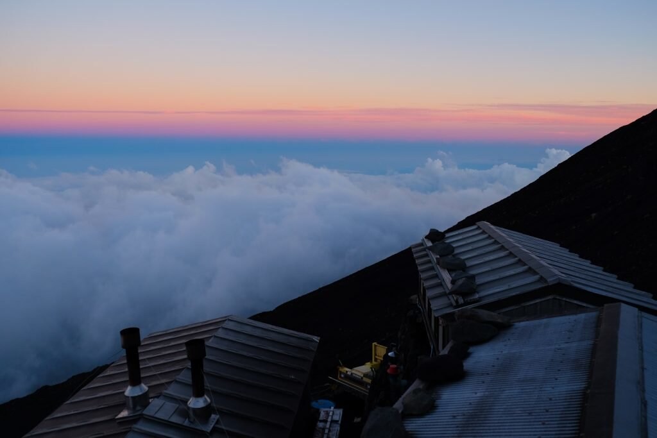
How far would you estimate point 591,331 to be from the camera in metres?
9.88

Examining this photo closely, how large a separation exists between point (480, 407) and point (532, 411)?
32.1 inches

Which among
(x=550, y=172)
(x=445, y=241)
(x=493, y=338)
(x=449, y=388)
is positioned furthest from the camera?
(x=550, y=172)

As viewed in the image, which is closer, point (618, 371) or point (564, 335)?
point (618, 371)

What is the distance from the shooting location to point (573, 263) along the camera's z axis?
1728 cm

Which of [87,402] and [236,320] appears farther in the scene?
[236,320]

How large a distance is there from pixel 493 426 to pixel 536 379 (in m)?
1.59

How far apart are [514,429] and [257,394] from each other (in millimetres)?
6859

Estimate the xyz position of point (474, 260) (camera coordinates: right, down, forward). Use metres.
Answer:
(4.96, 1.42, 16.80)

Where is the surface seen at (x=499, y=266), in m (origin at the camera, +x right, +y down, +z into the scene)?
(5.34, 1.48, 15.43)

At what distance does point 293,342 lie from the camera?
15273mm

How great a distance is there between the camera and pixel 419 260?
19.4m

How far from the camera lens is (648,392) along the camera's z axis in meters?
7.35

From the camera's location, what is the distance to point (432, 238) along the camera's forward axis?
20.9 m

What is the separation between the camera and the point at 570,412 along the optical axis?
6988mm

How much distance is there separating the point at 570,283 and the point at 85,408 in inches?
479

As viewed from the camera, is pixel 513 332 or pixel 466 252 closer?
pixel 513 332

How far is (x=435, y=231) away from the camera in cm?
2128

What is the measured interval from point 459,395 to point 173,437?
575 cm

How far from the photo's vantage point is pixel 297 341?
15.4 meters

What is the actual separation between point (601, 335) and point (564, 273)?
5.04 metres

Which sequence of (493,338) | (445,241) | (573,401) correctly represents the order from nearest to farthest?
(573,401), (493,338), (445,241)

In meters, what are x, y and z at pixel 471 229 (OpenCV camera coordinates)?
(6.21, 0.45, 21.48)
